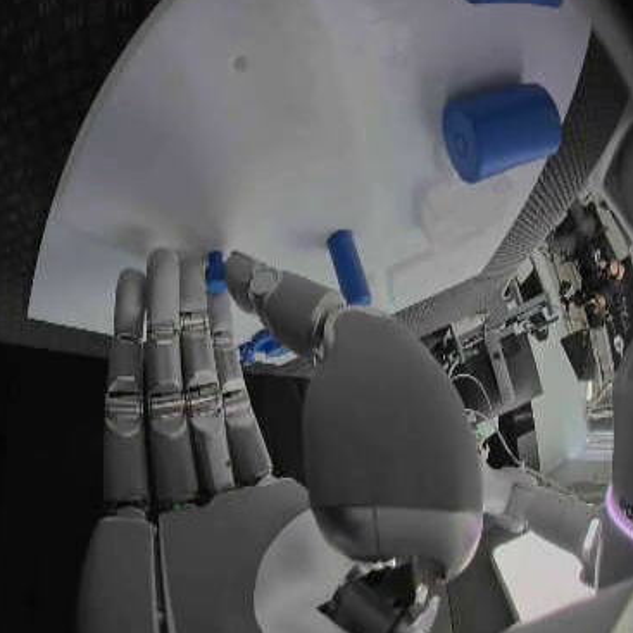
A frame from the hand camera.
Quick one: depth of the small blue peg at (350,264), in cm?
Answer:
~13.2 cm.
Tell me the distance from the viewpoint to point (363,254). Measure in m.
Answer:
~0.190 m.
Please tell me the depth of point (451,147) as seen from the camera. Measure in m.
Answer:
~0.102 m.
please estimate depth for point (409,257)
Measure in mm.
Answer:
~219 mm.
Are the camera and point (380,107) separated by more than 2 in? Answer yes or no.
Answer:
Yes.
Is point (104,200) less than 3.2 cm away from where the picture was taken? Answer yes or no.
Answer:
No.
